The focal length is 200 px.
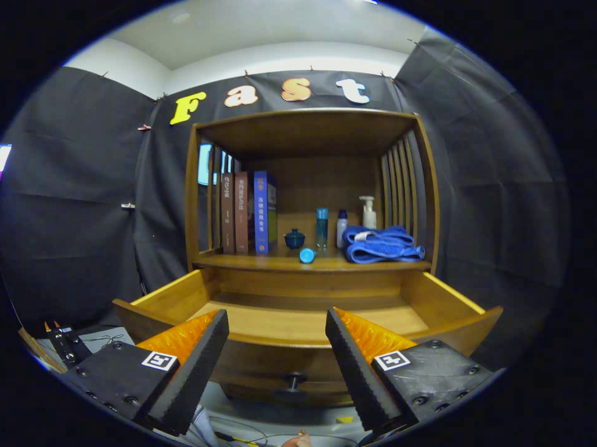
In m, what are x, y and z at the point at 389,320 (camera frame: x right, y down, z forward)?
(0.183, 0.212, 0.325)

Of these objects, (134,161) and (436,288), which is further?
(134,161)

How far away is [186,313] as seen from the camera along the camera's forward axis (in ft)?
1.099

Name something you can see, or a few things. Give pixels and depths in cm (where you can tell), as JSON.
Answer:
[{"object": "drawer", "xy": [306, 322], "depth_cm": 34.6}, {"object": "folded blue towel", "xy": [381, 244], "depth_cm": 41.2}, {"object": "small blue cap", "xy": [308, 256], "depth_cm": 43.6}, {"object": "round knob", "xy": [295, 379]}]

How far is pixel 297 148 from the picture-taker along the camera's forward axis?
0.633 m

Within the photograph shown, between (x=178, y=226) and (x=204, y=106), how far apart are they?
38.16 inches

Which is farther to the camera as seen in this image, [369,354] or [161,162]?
[161,162]

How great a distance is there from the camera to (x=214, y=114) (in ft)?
3.484

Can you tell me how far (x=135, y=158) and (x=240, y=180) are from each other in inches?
45.71

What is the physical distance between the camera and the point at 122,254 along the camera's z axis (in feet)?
3.003

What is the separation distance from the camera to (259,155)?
683mm

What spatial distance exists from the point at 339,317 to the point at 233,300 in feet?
1.283

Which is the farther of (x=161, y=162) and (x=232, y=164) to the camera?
(x=161, y=162)

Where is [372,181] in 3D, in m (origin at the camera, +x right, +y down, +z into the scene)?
(0.266, -0.173, 0.685)

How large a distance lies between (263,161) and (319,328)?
2.163ft

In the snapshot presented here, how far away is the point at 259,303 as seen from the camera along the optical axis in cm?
43.5

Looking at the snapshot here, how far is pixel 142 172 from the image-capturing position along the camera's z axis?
3.408 ft

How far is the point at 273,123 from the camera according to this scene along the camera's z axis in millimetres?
459
